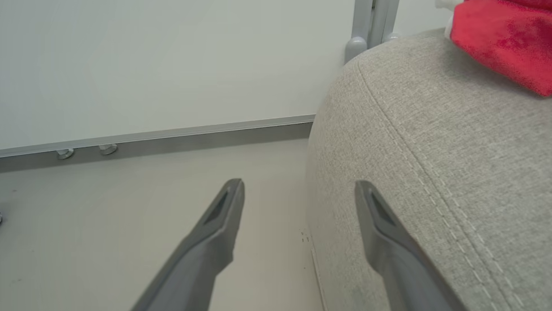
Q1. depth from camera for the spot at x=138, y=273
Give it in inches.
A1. 17.4in

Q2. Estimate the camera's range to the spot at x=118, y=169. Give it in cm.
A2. 61.0cm

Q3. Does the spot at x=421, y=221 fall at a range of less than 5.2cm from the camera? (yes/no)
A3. No

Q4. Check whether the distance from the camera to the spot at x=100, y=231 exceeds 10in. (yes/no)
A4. Yes

